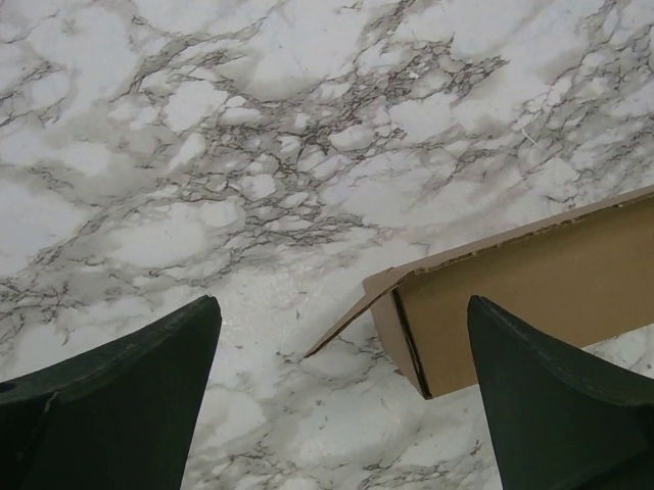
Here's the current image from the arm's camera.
Pixel <135, 227> is how far from the camera? Reply in plain English. Answer: From the viewpoint of this photo, pixel <135, 227> is 39.5 centimeters away.
What distance separates pixel <250, 413> from the camera? Reply in plain English. Answer: Relative to the camera, pixel <250, 413> sits at a depth of 37.2 centimeters.
Estimate the camera's range to pixel <492, 61>. Reply in plain English. Answer: The distance between the lens and pixel <492, 61> is 40.4 centimeters.
Guess how far pixel <444, 84> is from the lens. Reply in plain English. Answer: From the lens, pixel <444, 84> is about 40.2 centimeters away.
